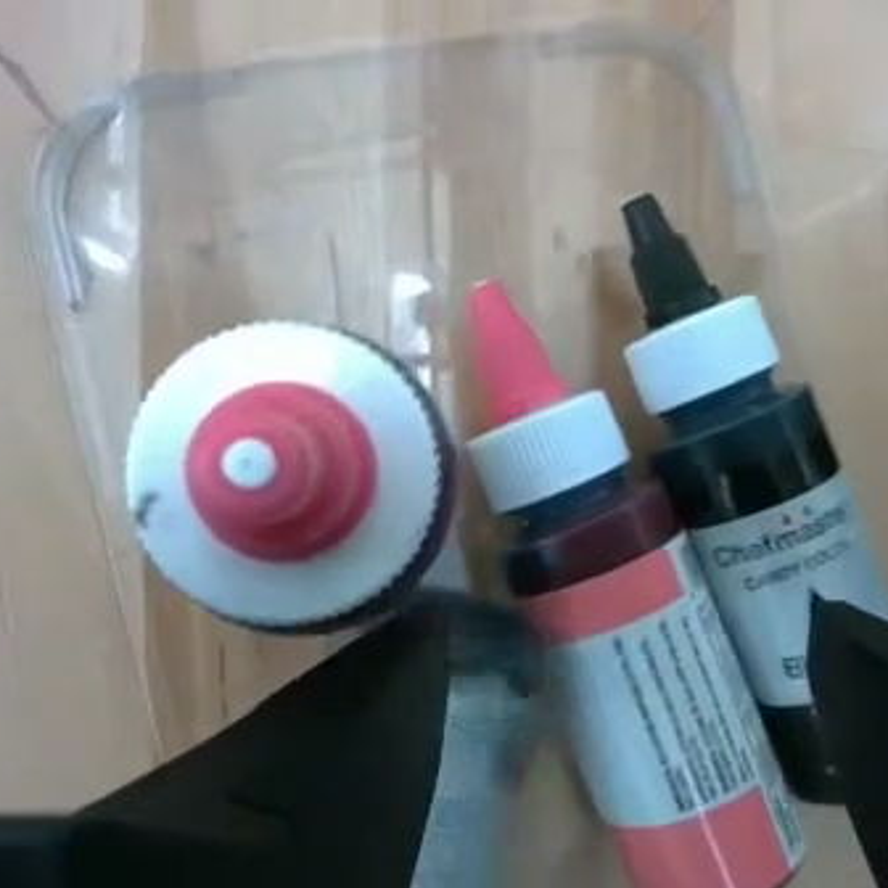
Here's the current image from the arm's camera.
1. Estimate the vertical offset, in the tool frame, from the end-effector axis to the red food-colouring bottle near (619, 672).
Down 2.0 centimeters.
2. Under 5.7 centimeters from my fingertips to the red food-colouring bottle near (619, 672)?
Yes.
